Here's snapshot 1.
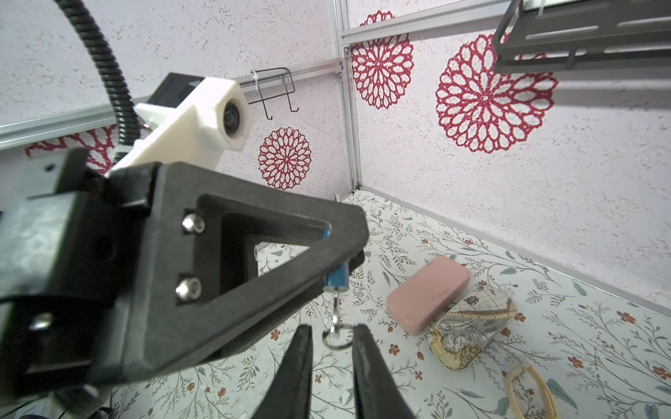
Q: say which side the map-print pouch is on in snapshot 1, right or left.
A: Right
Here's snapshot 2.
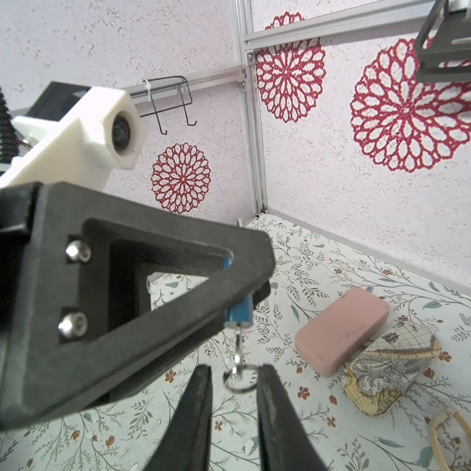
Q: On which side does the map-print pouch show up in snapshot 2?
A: Right
